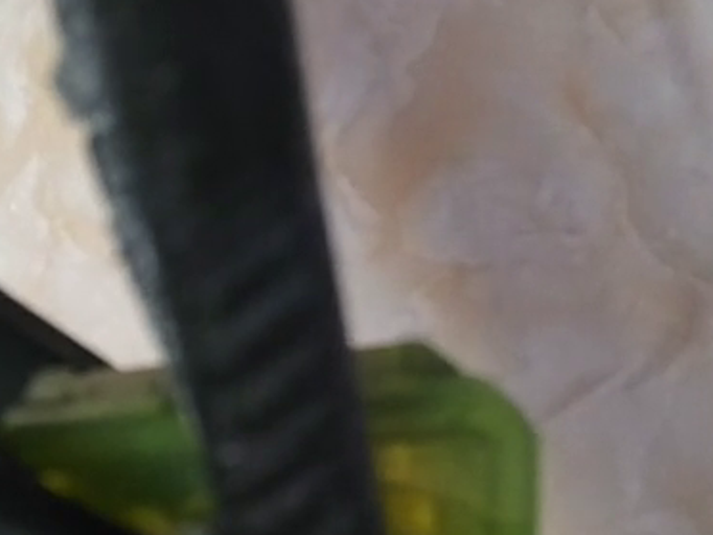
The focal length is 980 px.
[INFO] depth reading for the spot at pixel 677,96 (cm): 24.4
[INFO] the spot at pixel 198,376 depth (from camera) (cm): 5.1
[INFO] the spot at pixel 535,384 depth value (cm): 23.1
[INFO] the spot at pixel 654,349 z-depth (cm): 23.5
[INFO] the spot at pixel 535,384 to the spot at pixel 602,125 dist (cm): 6.7
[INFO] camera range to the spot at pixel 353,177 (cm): 23.4
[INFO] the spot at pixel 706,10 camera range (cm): 24.8
